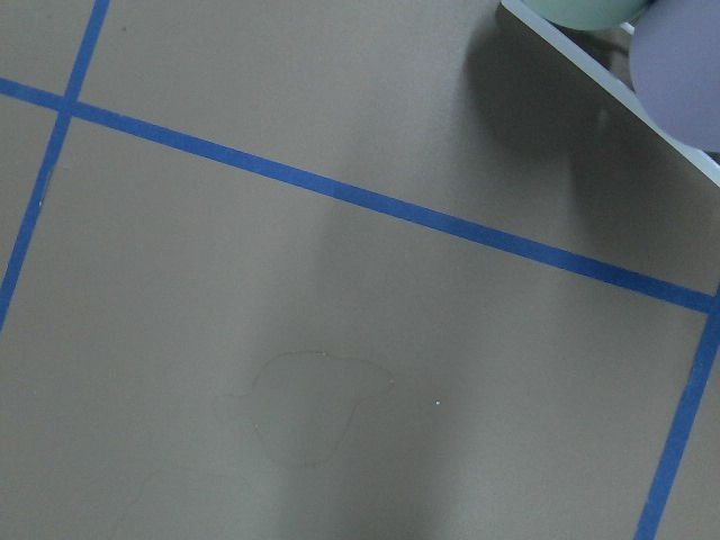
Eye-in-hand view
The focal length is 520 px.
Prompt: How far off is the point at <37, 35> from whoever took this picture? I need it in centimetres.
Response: approx. 33.5 cm

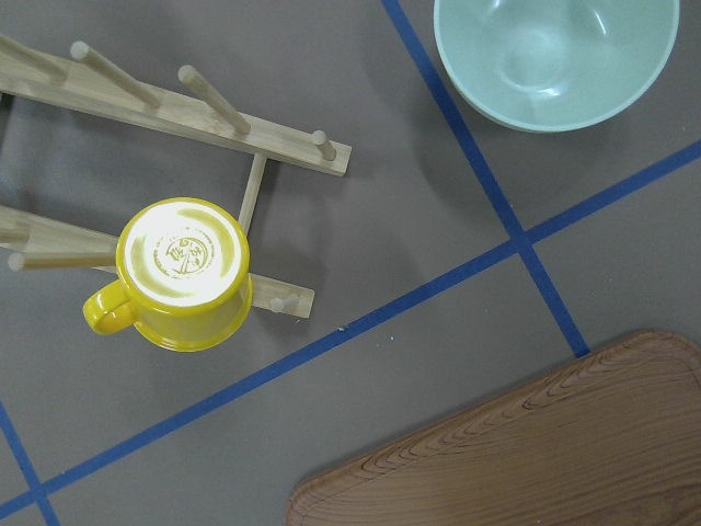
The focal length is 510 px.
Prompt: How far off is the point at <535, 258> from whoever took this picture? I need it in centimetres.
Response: approx. 34.4 cm

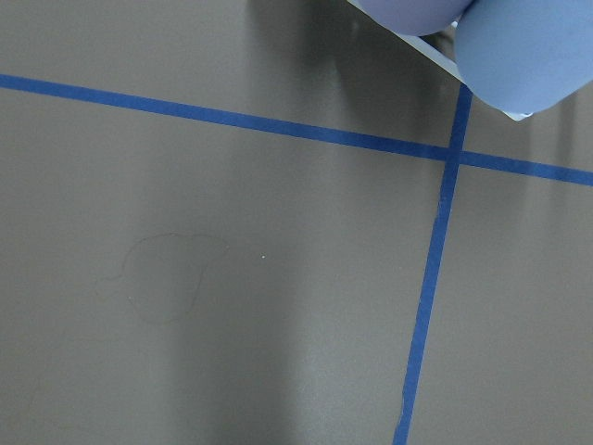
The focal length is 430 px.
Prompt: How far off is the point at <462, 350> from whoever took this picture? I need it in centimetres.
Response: approx. 31.8 cm

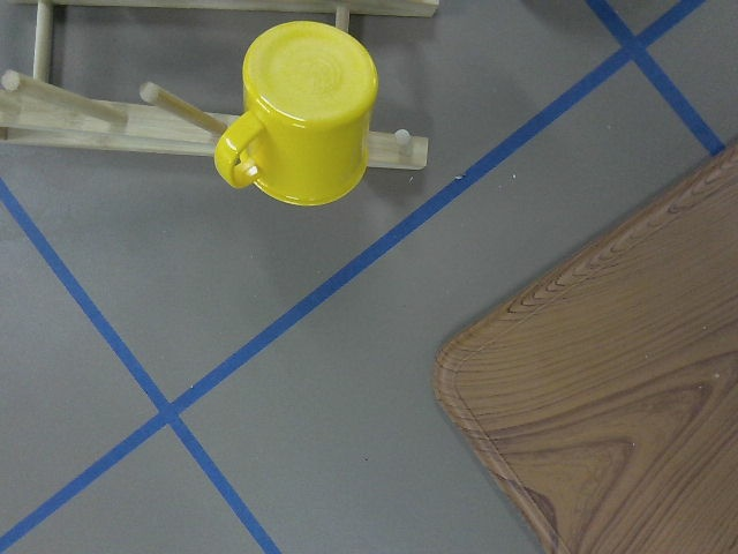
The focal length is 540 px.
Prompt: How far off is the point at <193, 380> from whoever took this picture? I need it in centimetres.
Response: approx. 38.5 cm

